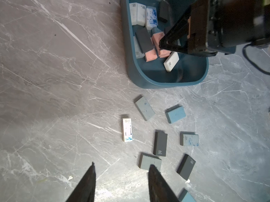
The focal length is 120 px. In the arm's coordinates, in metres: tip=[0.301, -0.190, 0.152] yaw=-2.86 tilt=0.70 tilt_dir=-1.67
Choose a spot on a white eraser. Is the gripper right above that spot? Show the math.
White eraser: at (126, 130)
Going straight down, the gripper lands at: (101, 145)
Offset right in the picture ≈ 0.046 m
Offset up in the picture ≈ 0.025 m
Picture right, in the arm's axes = (cos(yaw), sin(yaw)) = (cos(-2.86), sin(-2.86)) = (-0.961, -0.278)
Picture up, in the arm's axes = (-sin(yaw), cos(yaw)) = (0.278, -0.961)
Move = offset right × picture right + offset up × picture up = 0.046 × (-0.961, -0.278) + 0.025 × (0.278, -0.961) = (-0.037, -0.037) m
Goal = tip + move = (0.301, -0.190) + (-0.037, -0.037) = (0.264, -0.227) m
Length of the move = √((-0.037)² + (-0.037)²) = 0.052 m
Lined up (within 0.02 m)? 0.052 ≥ 0.02, so no
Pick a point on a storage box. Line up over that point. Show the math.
Storage box: at (159, 85)
Going straight down, the gripper lands at: (101, 145)
Offset right in the picture ≈ 0.085 m
Offset up in the picture ≈ 0.096 m
Picture right, in the arm's axes = (cos(yaw), sin(yaw)) = (cos(-2.86), sin(-2.86)) = (-0.961, -0.278)
Picture up, in the arm's axes = (-sin(yaw), cos(yaw)) = (0.278, -0.961)
Move = offset right × picture right + offset up × picture up = 0.085 × (-0.961, -0.278) + 0.096 × (0.278, -0.961) = (-0.055, -0.116) m
Goal = tip + move = (0.301, -0.190) + (-0.055, -0.116) = (0.246, -0.306) m
Length of the move = √((-0.055)² + (-0.116)²) = 0.128 m
Already lined up (within 0.02 m)? 0.128 ≥ 0.02, so no
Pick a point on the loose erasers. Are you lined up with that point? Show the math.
Loose erasers: at (160, 144)
Going straight down, the gripper lands at: (101, 145)
Offset right in the picture ≈ 0.120 m
Offset up in the picture ≈ -0.002 m
Picture right, in the arm's axes = (cos(yaw), sin(yaw)) = (cos(-2.86), sin(-2.86)) = (-0.961, -0.278)
Picture up, in the arm's axes = (-sin(yaw), cos(yaw)) = (0.278, -0.961)
Move = offset right × picture right + offset up × picture up = 0.120 × (-0.961, -0.278) + (-0.002) × (0.278, -0.961) = (-0.116, -0.031) m
Goal = tip + move = (0.301, -0.190) + (-0.116, -0.031) = (0.185, -0.221) m
Length of the move = √((-0.116)² + (-0.031)²) = 0.120 m
Lined up (within 0.02 m)? 0.120 ≥ 0.02, so no
